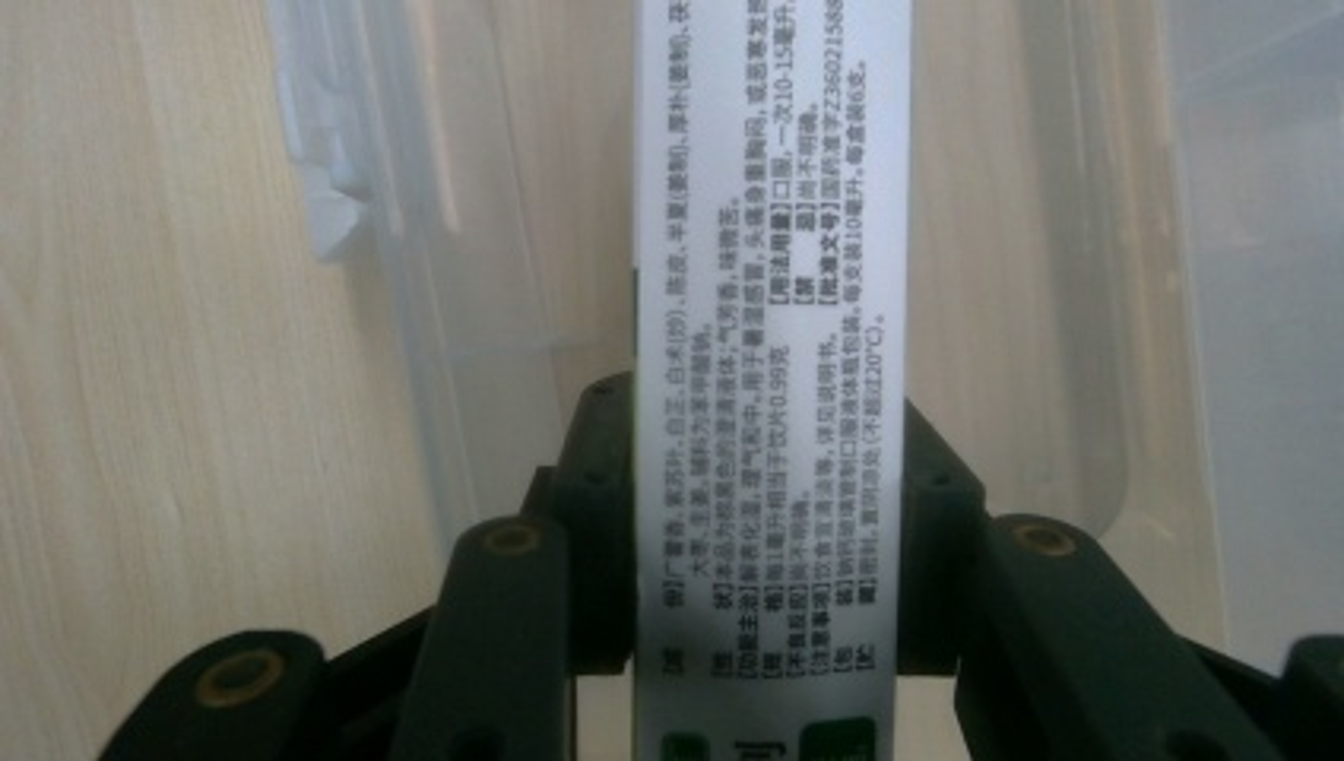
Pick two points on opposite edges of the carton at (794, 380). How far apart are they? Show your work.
Actual size ≈ 2.8 cm
Endpoints: (632, 379), (904, 381)
Size in pixels = √((904 - 632)² + (381 - 379)²) = 272 px
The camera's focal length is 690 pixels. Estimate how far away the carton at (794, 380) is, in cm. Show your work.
Distance from the camera = focal length × actual size / size in pixels = 690 × 2.8 / 272 = 7.1 cm
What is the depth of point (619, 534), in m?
0.076
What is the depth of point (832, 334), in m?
0.070
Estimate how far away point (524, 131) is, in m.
0.209
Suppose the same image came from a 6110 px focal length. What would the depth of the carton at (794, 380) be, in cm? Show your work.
Distance from the camera = focal length × actual size / size in pixels = 6110 × 2.8 / 272 = 62.9 cm
